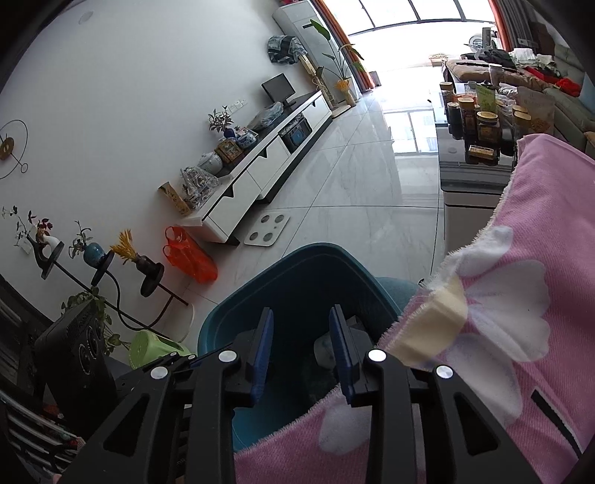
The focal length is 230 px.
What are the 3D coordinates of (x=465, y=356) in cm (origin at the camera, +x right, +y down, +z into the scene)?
(7.7, 4.5, 7.8)

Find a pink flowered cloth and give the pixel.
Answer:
(521, 298)

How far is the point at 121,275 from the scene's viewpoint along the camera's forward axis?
3.834 ft

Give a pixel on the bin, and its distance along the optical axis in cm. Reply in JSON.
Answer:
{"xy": [298, 271], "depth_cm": 25.6}

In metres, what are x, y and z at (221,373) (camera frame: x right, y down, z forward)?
(-0.027, 0.039, 0.068)

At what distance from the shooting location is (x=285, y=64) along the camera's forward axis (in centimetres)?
206.6

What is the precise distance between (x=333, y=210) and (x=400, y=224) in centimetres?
43.3

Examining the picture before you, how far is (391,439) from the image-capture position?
43 mm

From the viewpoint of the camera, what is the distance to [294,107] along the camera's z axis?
1918mm

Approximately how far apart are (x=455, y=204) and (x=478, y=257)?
59.8 cm

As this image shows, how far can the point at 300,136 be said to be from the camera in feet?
6.264

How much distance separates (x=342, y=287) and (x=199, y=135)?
1806 millimetres

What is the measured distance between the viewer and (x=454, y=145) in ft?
2.154

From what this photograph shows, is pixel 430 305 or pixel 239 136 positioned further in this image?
pixel 239 136

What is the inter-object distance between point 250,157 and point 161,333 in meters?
1.452

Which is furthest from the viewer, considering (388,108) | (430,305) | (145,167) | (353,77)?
(353,77)

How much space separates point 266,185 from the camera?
5.554 ft

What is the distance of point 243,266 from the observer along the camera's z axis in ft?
4.610
